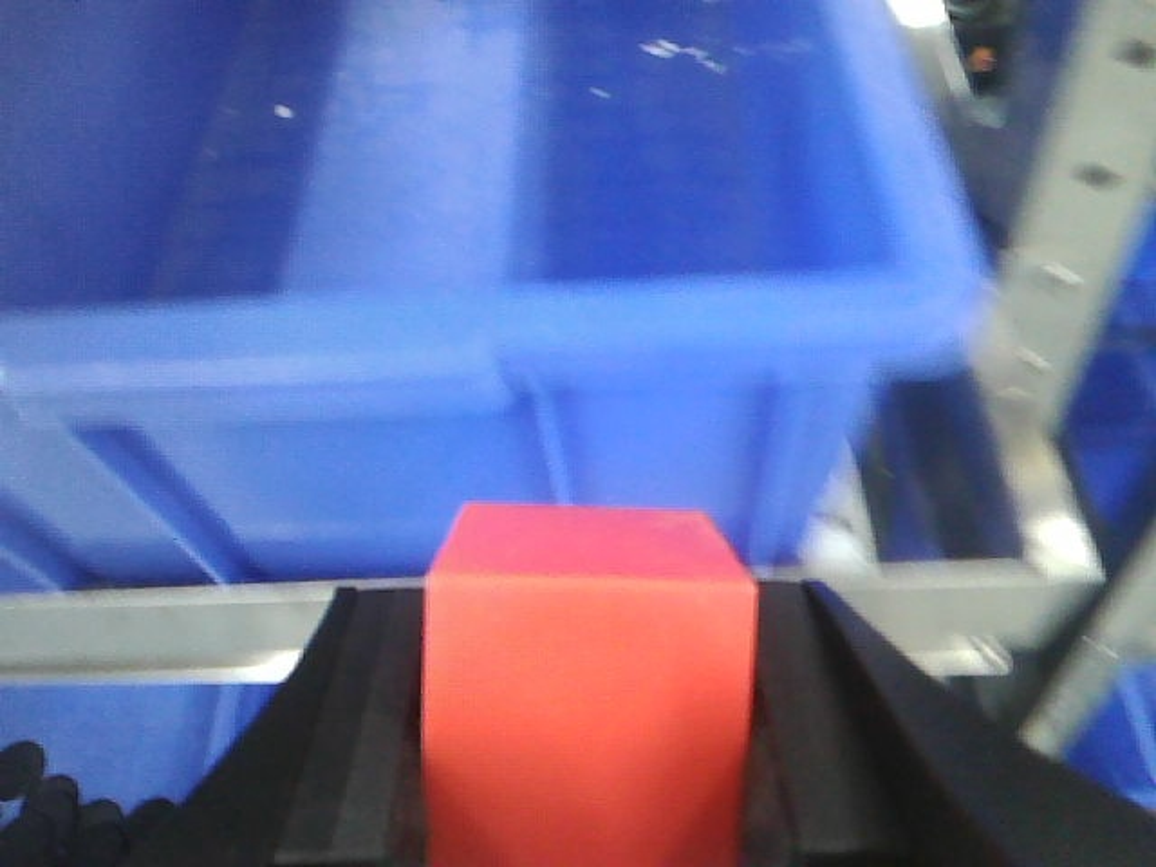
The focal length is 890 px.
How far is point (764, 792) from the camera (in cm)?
8.6
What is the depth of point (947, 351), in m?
0.22
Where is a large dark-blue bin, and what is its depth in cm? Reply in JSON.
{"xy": [358, 266], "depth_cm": 47.4}
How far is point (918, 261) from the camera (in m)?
0.22
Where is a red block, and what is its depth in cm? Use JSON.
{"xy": [587, 667], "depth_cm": 9.2}
